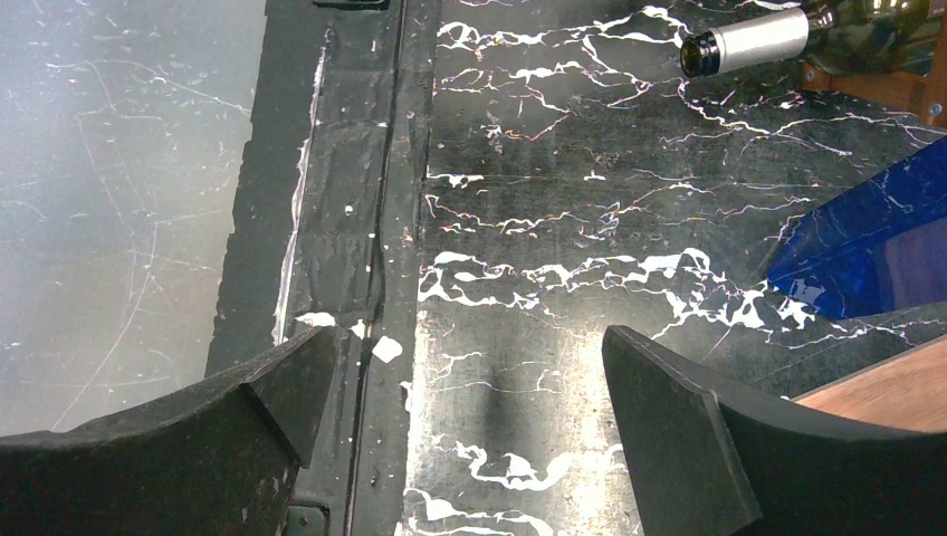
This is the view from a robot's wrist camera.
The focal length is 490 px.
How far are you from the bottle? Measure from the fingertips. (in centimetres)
31.9 cm.
